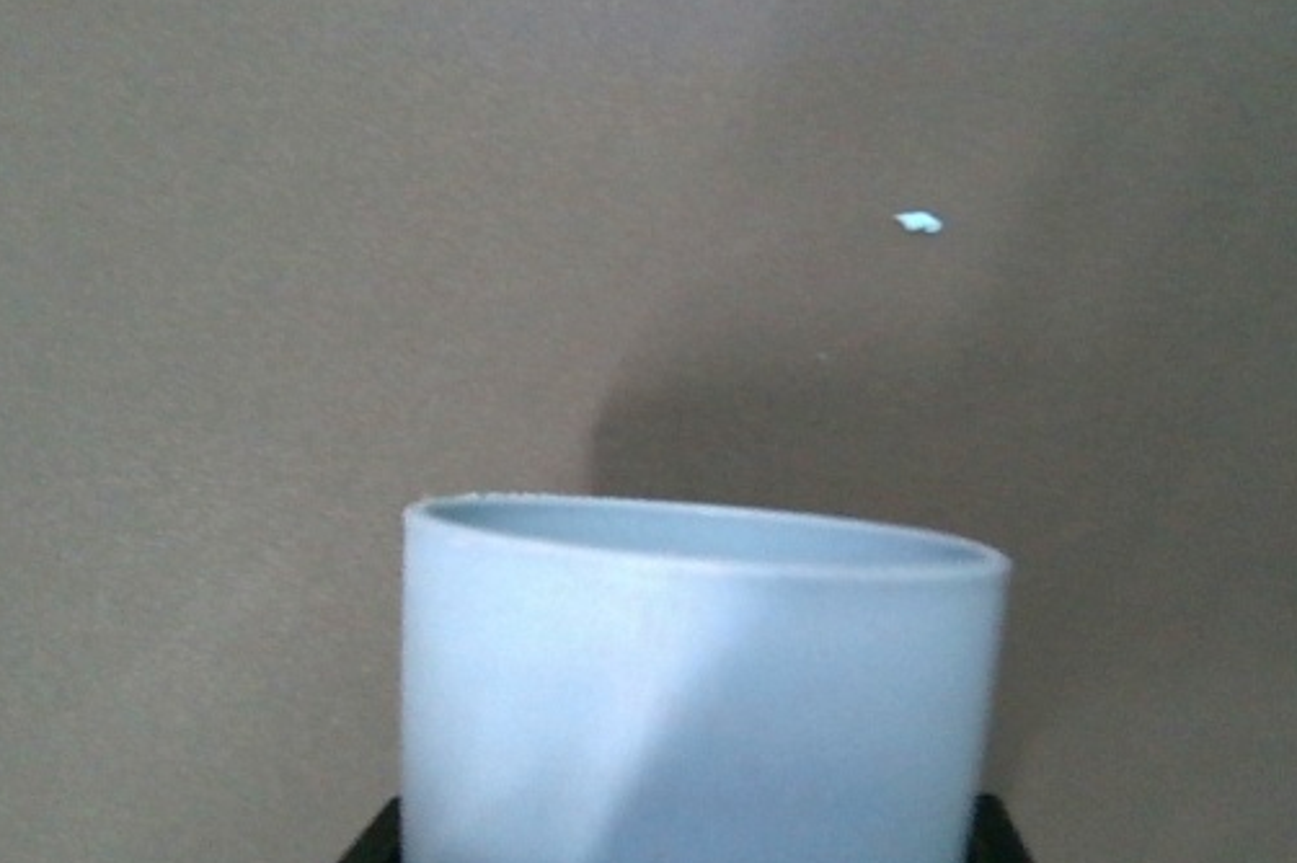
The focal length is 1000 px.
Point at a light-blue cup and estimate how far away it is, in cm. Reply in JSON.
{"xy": [696, 724], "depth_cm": 9.8}
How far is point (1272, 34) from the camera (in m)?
0.177
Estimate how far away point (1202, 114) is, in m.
0.179
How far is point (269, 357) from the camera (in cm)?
17.3
